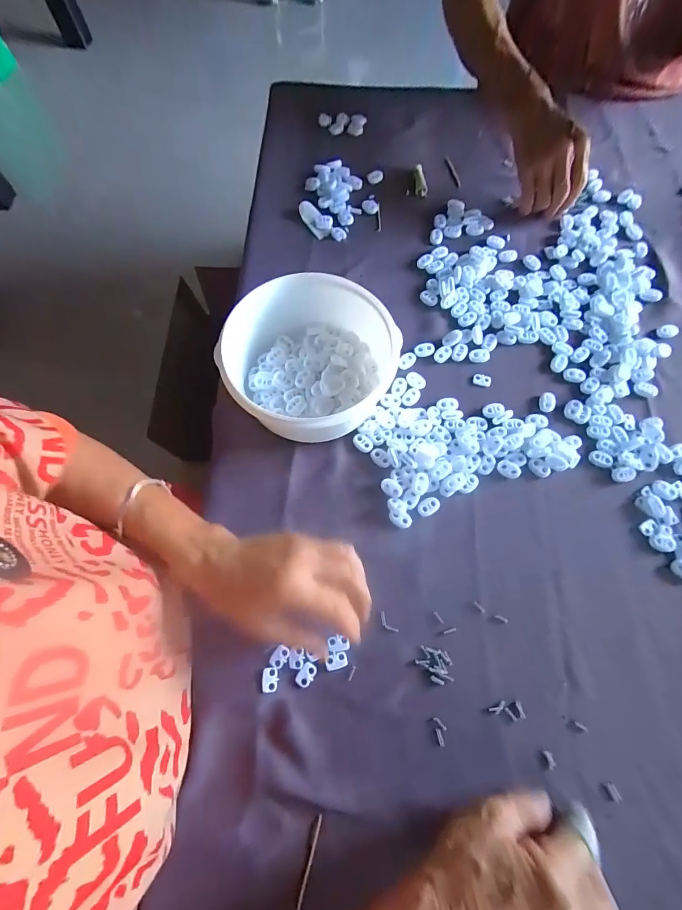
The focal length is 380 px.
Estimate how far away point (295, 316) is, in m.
0.34
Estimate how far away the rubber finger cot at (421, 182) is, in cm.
51.7
